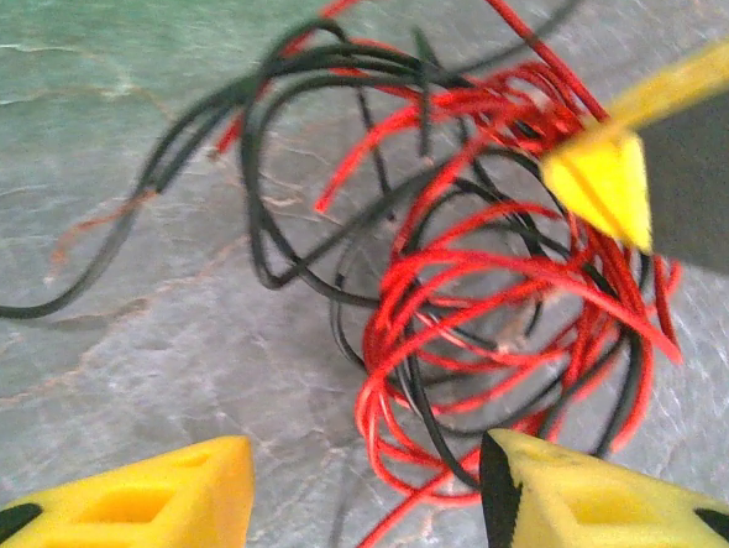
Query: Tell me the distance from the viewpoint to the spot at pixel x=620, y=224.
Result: Looks like 13.6cm.
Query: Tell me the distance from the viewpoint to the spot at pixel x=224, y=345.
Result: Looks like 16.0cm.
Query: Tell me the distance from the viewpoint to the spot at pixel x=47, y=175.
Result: Looks like 15.7cm.
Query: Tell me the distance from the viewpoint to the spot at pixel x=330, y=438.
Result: Looks like 16.3cm.
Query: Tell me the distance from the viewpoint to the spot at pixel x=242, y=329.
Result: Looks like 16.4cm.
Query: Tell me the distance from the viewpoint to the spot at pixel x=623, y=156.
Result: Looks like 12.3cm.
